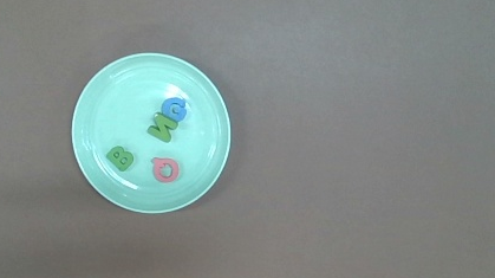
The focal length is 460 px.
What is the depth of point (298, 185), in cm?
60.5
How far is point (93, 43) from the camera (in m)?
0.573
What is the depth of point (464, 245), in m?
0.619
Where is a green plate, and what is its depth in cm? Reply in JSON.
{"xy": [151, 120], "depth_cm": 58.9}
